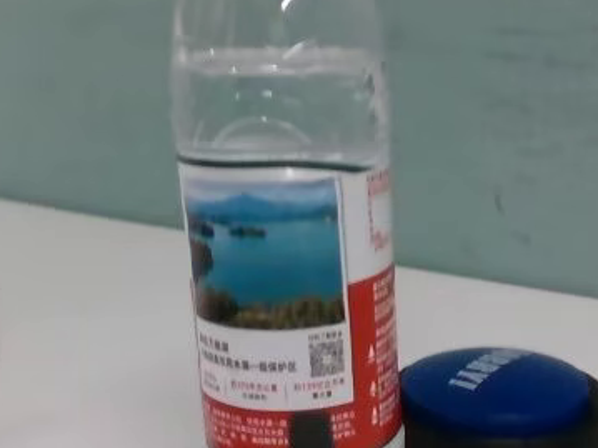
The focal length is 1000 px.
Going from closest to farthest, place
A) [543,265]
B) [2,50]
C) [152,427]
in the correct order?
[152,427], [543,265], [2,50]

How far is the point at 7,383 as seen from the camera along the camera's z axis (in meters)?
0.472

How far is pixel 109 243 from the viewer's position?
72.9 centimetres

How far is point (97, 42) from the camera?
784 millimetres

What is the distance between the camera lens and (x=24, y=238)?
0.755 meters

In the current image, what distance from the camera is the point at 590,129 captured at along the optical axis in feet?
1.763

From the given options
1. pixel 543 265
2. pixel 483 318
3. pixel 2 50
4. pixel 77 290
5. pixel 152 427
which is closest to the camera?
pixel 152 427

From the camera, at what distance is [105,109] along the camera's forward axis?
796mm

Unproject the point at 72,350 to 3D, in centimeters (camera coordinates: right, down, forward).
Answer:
(-11.6, 6.5, 51.2)

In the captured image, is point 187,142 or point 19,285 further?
point 19,285

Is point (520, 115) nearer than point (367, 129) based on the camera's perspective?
No

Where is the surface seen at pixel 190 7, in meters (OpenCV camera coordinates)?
(-0.030, -0.059, 0.282)

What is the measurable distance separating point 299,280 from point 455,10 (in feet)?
1.099

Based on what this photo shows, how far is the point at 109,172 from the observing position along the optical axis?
81.1 centimetres

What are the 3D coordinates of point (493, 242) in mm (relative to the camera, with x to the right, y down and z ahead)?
(114, 11, 592)

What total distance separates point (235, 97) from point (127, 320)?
308 millimetres

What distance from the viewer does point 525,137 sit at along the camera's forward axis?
563mm

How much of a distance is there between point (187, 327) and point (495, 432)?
24.9 cm

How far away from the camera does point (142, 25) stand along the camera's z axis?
746 mm

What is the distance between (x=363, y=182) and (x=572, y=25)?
29.1 centimetres

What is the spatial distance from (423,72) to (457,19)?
3.7 centimetres

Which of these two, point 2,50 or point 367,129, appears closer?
point 367,129

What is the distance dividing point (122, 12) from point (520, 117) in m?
0.333
